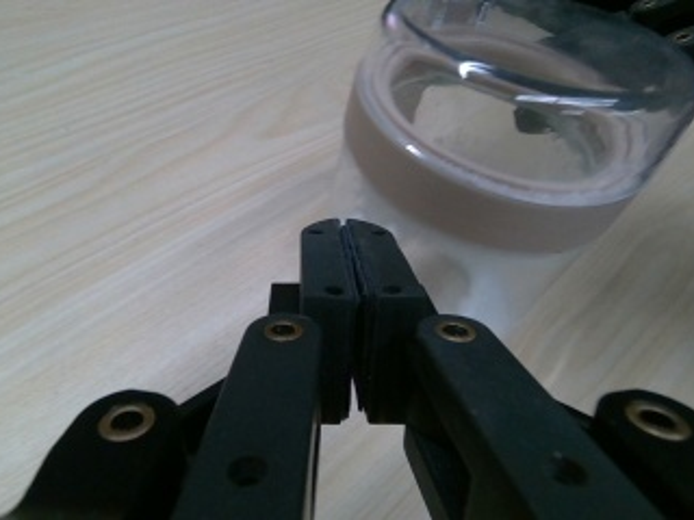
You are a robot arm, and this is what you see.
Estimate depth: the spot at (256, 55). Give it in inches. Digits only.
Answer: 11.7
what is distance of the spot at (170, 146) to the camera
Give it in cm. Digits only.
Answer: 23.0
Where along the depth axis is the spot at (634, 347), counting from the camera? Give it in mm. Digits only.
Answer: 205
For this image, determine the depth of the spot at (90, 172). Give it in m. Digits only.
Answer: 0.209
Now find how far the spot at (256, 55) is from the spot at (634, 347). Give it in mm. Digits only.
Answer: 260
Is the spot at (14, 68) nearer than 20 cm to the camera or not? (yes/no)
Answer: No
